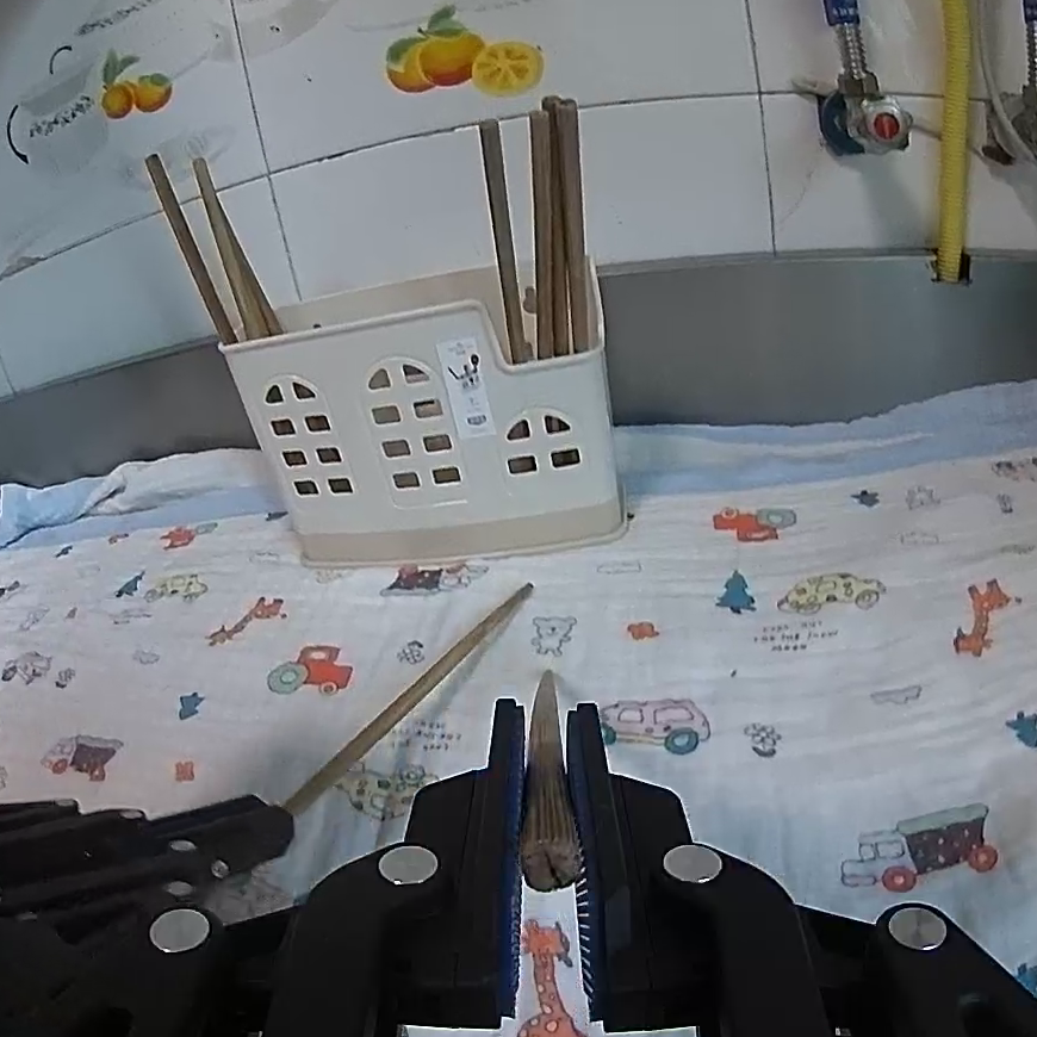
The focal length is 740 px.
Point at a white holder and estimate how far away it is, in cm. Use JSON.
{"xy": [408, 442], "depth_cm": 36.6}
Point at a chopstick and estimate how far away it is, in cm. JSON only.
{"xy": [156, 173], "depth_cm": 29.1}
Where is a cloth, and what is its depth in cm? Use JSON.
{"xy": [918, 657], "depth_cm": 28.1}
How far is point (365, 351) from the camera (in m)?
0.336
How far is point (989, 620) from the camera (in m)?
0.288
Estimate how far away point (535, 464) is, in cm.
37.1
